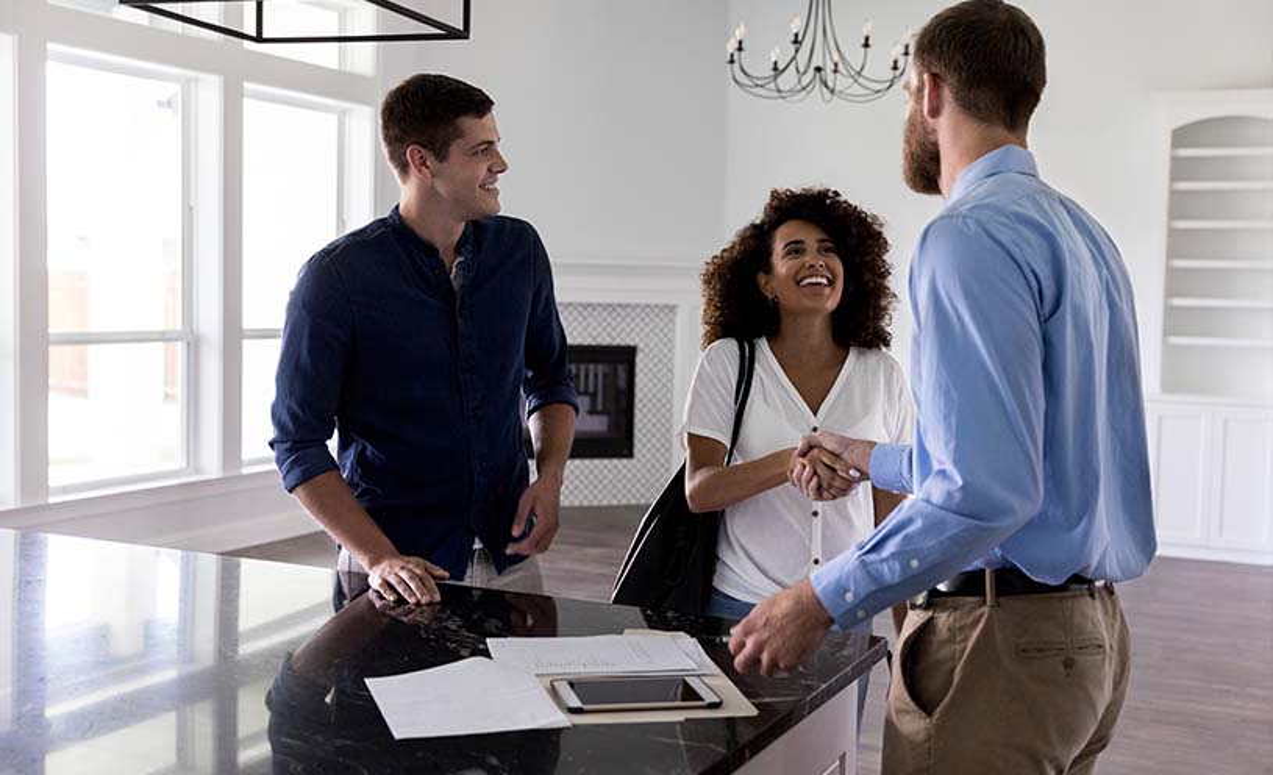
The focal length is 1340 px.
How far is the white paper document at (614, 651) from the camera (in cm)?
167.3
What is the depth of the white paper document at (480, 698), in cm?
148.8
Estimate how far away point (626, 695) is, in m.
1.528
